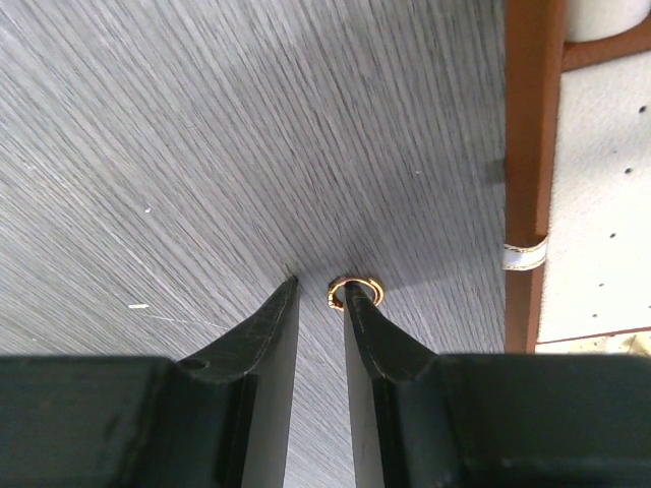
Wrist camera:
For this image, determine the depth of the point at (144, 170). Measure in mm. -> 116 millimetres
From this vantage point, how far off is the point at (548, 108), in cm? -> 7.4 centimetres
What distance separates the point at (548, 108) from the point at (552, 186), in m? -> 0.019 metres
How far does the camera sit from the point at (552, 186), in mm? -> 86 millimetres
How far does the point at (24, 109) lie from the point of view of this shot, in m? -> 0.104 metres
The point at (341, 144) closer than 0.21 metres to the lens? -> Yes
